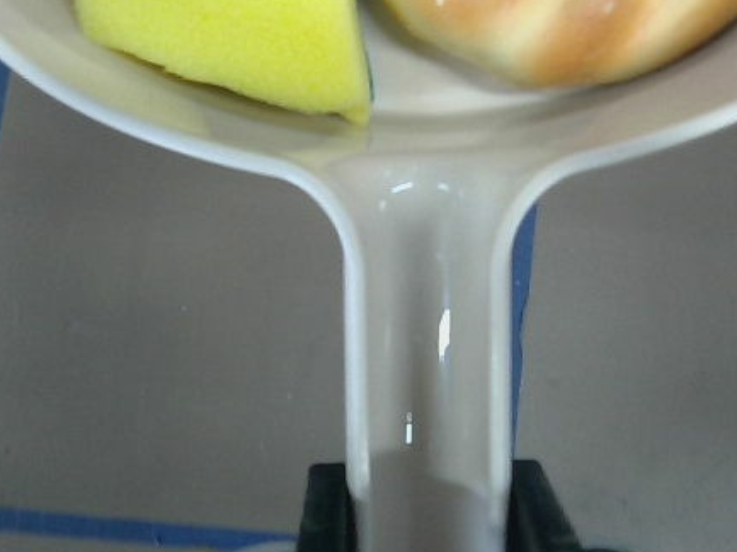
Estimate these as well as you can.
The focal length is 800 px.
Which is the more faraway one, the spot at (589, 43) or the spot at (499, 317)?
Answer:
The spot at (589, 43).
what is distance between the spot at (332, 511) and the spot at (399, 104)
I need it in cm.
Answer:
10 cm.
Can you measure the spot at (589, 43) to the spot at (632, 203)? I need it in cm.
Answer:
20 cm.
